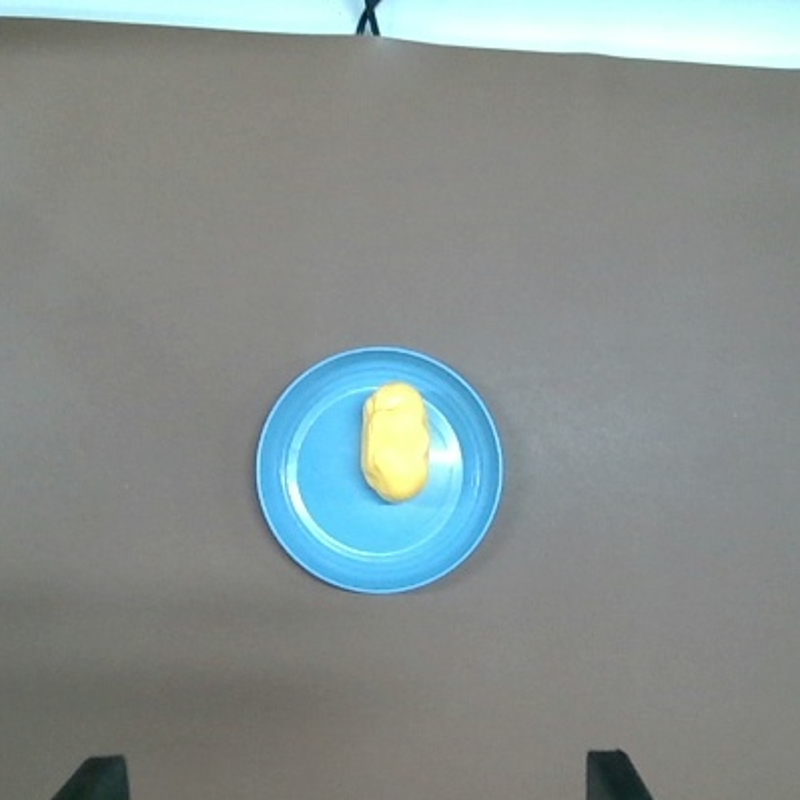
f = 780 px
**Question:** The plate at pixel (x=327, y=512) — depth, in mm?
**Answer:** The plate at pixel (x=327, y=512) sits about 637 millimetres away.

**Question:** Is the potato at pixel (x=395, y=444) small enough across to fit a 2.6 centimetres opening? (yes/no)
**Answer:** No.

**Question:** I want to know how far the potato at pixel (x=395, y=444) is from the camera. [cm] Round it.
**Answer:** I'd estimate 60 centimetres.

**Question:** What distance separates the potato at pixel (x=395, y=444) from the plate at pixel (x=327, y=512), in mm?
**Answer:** Somewhere around 85 millimetres.

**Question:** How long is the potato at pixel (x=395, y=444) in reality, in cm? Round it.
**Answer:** Roughly 9 centimetres.

